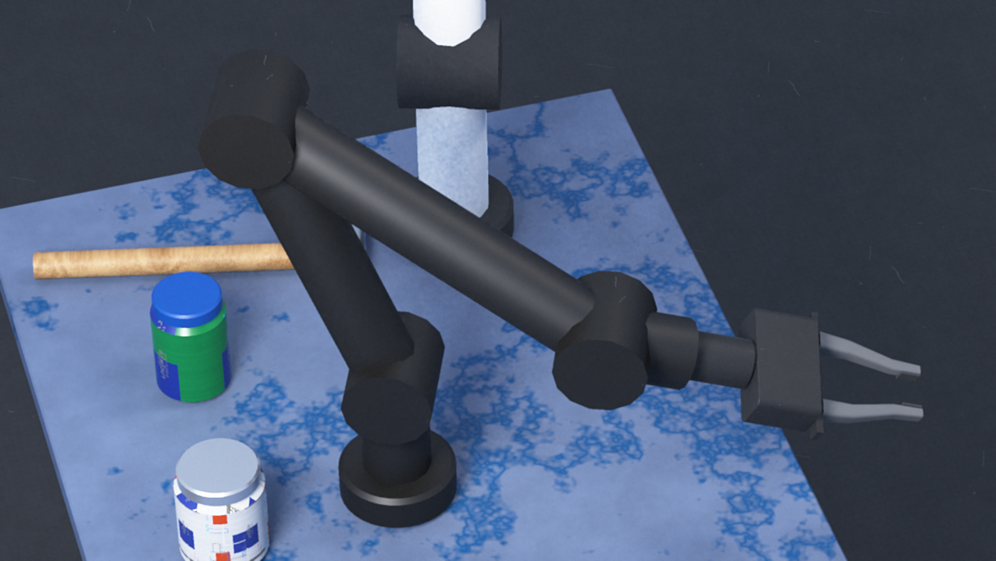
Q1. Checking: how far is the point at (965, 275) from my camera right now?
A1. 4.84 m

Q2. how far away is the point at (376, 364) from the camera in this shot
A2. 3.45 m

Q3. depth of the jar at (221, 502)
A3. 3.45 m

